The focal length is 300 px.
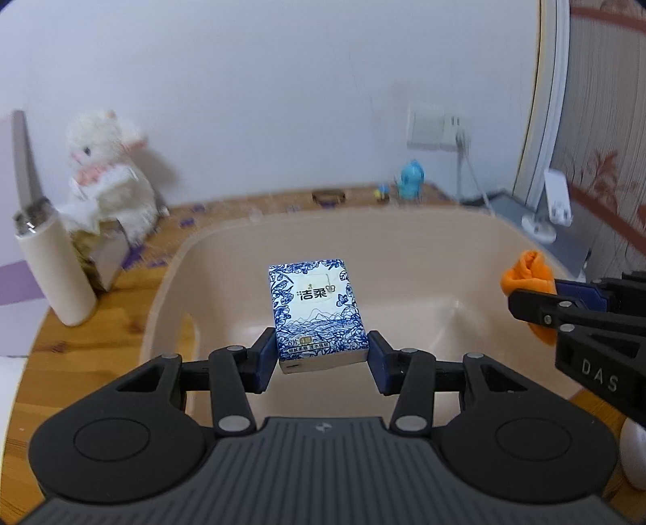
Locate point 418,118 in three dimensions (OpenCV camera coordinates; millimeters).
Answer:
(200, -311, 573)

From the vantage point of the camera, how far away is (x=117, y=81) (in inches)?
14.38

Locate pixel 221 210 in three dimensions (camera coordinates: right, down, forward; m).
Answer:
(-0.191, -0.097, 0.529)

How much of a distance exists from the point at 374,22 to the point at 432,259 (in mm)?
465

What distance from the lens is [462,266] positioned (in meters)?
0.311

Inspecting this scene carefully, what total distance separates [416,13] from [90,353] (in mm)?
773

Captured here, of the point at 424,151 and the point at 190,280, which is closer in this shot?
the point at 190,280

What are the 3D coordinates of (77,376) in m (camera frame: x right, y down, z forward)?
(-0.273, 0.125, 0.230)

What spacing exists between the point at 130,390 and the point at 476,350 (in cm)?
31.2

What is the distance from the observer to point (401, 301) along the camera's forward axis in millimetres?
331

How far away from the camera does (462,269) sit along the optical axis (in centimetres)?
31.4

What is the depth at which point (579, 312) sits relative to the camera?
0.099 m

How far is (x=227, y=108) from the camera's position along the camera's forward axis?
0.469 meters

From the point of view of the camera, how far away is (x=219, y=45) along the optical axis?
0.393m

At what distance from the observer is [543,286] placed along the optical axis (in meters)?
0.151

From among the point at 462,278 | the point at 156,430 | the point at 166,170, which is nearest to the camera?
the point at 156,430

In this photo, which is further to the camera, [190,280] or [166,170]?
[166,170]

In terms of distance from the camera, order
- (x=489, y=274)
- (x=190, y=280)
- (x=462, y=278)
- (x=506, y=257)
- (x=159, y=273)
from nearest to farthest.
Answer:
(x=190, y=280) → (x=506, y=257) → (x=489, y=274) → (x=462, y=278) → (x=159, y=273)

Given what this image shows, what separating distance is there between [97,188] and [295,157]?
14.55 inches

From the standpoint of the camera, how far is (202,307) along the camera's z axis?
23.2 centimetres

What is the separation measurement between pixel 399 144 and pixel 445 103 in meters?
0.153

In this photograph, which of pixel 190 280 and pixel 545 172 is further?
pixel 545 172

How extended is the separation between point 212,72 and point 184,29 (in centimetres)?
10.3
